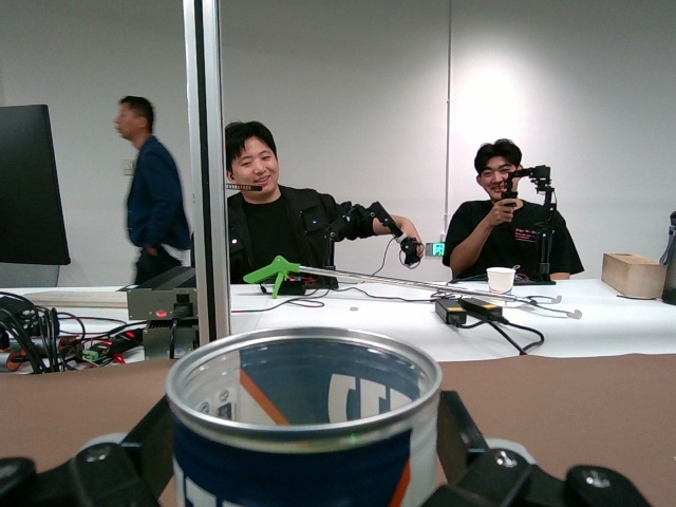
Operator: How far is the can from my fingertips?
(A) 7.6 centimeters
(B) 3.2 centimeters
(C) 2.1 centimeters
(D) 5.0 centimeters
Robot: C
